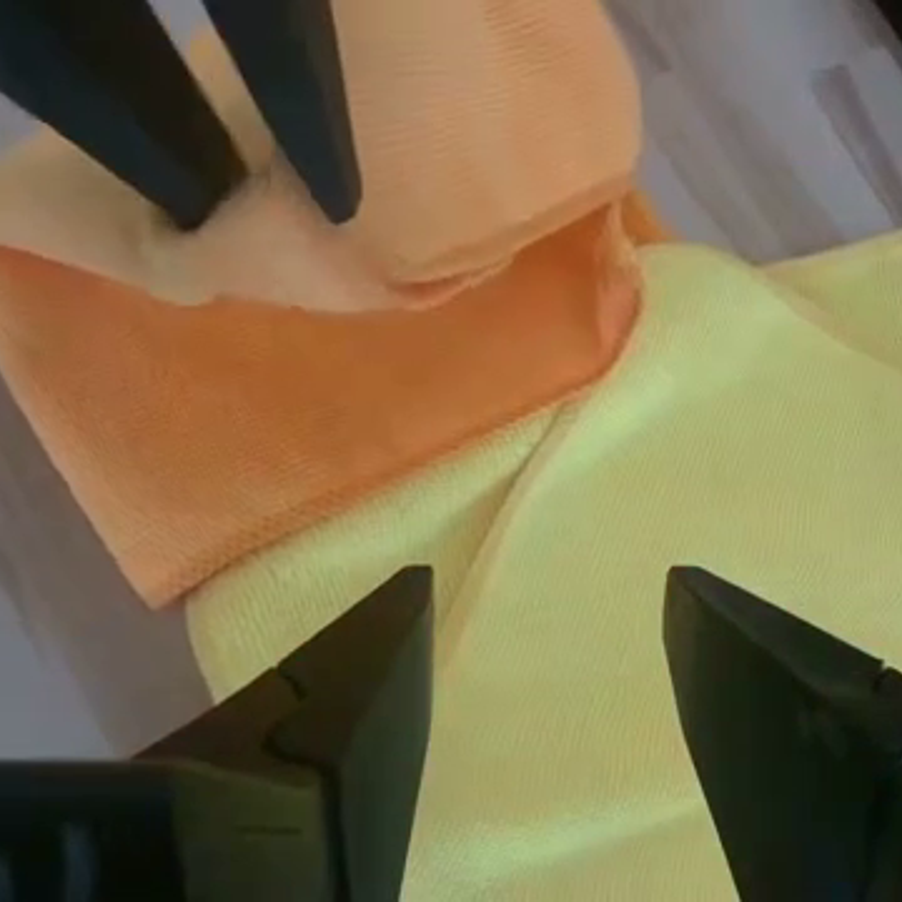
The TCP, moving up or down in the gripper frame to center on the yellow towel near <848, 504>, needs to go 49 millimetres down.
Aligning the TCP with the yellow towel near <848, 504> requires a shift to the right.
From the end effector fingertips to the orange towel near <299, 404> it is 142 millimetres.
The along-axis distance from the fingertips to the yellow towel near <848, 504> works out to 140 millimetres.
